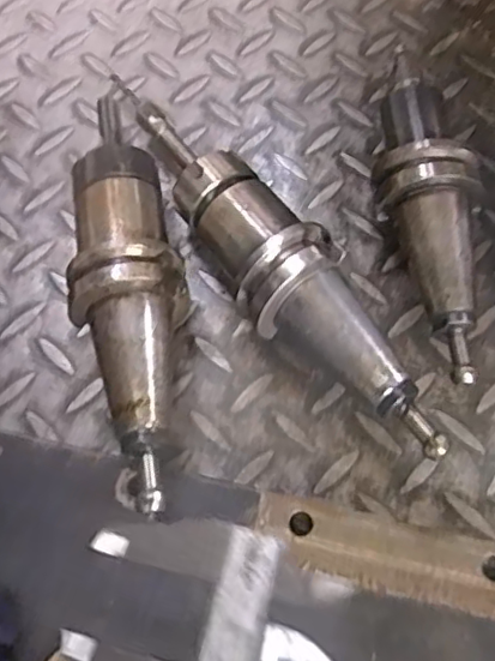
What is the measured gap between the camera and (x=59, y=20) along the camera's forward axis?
0.486 metres

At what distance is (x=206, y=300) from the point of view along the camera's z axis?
406 mm

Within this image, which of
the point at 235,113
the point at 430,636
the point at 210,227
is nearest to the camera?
the point at 430,636

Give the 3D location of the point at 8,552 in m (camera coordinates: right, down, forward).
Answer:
(-0.110, 0.101, 0.345)

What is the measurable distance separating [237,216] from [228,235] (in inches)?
0.46

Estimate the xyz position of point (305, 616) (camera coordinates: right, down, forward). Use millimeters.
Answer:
(26, 126, 331)

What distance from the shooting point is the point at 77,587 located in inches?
13.41

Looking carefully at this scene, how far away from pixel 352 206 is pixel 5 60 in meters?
0.261

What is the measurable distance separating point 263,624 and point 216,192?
0.243 meters

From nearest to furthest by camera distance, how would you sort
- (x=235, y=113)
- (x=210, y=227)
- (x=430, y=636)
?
(x=430, y=636) < (x=210, y=227) < (x=235, y=113)

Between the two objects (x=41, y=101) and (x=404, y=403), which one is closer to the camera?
(x=404, y=403)

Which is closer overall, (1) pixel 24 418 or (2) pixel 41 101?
(1) pixel 24 418

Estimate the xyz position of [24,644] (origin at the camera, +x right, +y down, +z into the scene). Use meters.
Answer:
(-0.097, 0.136, 0.333)

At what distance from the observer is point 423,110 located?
387 mm

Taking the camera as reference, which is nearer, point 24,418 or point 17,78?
point 24,418

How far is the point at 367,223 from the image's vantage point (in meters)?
0.415

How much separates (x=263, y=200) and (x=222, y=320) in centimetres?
7.2

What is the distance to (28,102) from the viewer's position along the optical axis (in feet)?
1.514

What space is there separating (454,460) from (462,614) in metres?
0.073

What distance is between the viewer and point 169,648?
1.087 ft

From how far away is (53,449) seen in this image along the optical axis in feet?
1.169

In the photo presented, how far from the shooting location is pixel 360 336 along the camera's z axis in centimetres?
33.8

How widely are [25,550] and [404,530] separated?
6.93 inches
